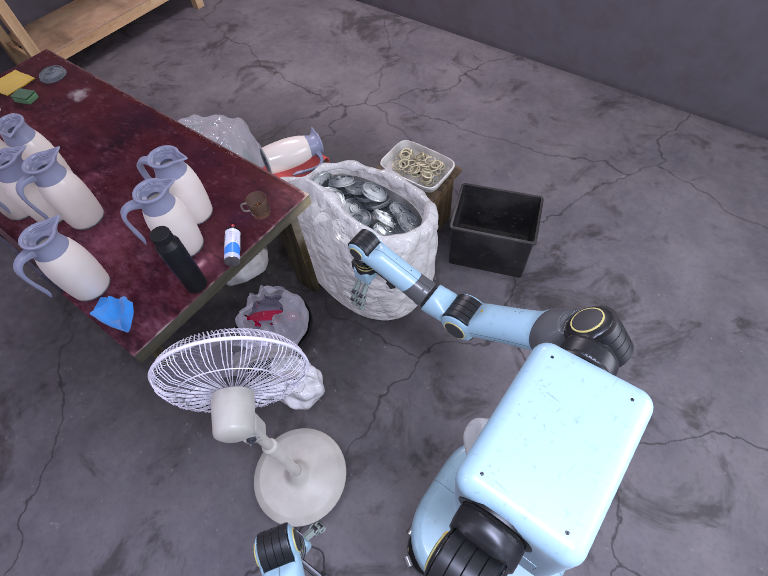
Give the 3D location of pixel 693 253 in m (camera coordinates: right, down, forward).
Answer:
(1.578, -0.176, 2.381)

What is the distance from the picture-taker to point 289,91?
329.3 cm

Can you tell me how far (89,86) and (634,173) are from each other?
9.570 ft

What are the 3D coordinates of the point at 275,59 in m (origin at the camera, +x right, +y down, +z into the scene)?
(-0.816, -1.719, 3.514)

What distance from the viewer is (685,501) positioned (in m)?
1.783

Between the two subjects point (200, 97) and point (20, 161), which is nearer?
point (20, 161)

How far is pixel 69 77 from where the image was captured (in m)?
2.301

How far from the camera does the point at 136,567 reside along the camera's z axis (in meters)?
1.767

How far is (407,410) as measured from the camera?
2030 mm

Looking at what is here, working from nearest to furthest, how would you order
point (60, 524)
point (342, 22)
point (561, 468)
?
point (561, 468)
point (60, 524)
point (342, 22)

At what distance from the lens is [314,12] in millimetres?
3844

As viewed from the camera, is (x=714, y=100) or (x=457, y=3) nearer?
(x=714, y=100)

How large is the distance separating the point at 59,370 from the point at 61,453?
415 millimetres

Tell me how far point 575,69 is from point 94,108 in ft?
9.565

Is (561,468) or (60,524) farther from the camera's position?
(60,524)

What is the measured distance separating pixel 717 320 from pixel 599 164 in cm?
108.7

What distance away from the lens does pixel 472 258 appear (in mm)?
2337

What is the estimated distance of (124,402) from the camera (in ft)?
6.962

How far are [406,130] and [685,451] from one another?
2.280m

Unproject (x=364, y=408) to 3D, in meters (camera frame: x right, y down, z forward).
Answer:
(-0.085, 0.528, 2.045)

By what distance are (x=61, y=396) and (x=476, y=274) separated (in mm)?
2055

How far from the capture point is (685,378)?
2.038 meters

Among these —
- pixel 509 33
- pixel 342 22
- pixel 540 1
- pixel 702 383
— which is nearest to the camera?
pixel 702 383
